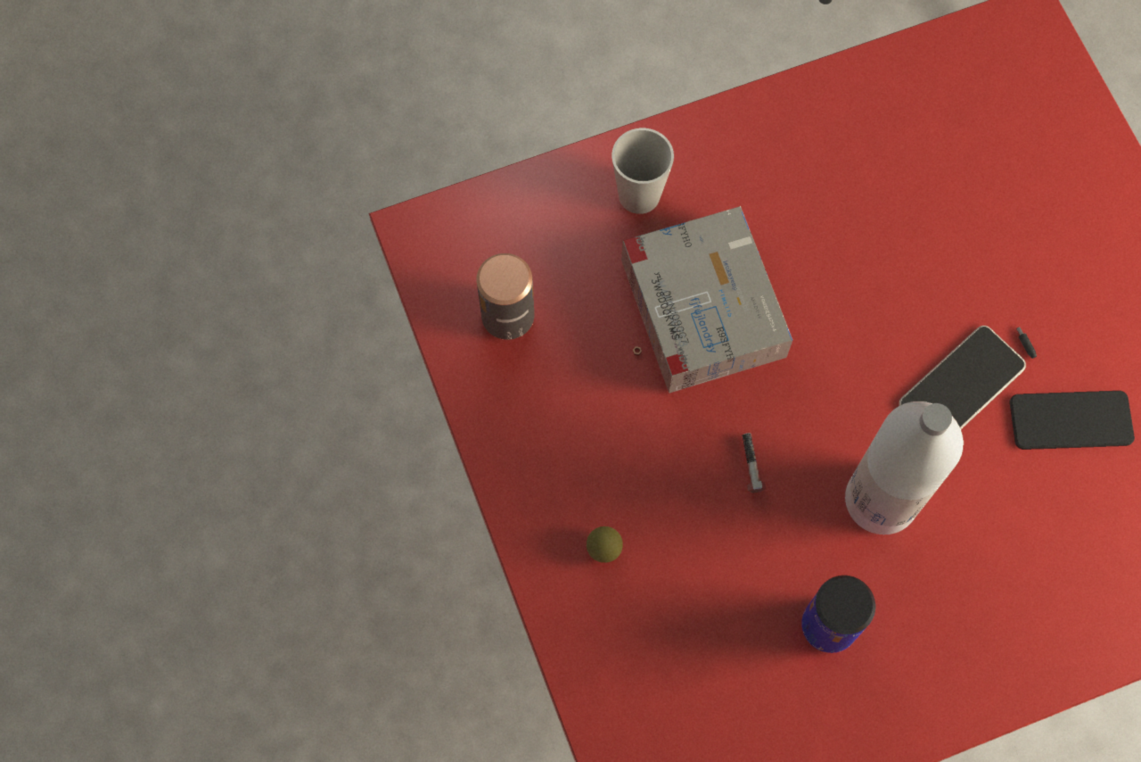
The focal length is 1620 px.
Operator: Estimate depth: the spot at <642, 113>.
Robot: 10.3 ft
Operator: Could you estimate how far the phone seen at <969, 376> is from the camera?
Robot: 6.5 ft
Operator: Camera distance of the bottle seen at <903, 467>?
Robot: 5.6 ft
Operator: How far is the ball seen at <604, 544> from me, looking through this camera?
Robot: 6.2 ft
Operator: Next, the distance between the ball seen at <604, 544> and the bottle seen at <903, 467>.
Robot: 1.2 ft
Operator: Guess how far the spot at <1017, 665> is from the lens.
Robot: 6.2 ft
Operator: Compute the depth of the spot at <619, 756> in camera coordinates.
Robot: 6.0 ft
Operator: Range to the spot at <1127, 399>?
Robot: 6.5 ft
